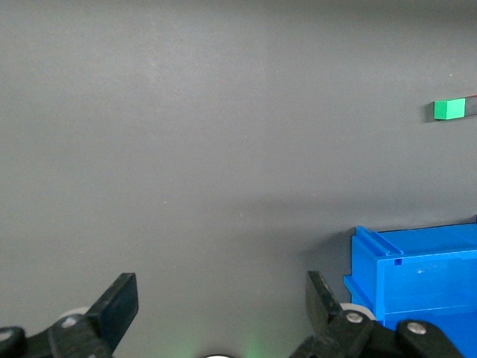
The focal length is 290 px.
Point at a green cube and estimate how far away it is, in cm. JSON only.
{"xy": [448, 108], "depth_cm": 54.5}
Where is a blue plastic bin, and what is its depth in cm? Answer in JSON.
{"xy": [416, 274], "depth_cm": 64.2}
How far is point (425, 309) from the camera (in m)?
0.663
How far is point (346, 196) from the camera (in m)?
0.604
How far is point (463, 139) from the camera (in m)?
0.589
